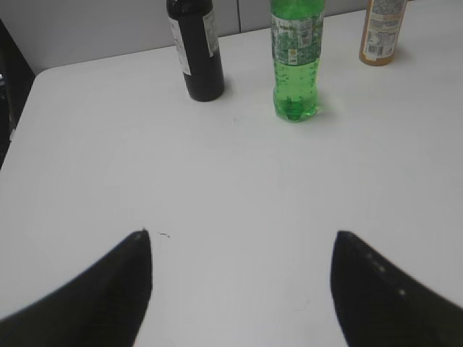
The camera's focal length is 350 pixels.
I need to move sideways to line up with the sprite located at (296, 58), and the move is 0.069m to the right.
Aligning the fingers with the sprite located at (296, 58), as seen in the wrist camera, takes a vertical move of 0.041m up.
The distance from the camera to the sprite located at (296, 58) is 0.416m.
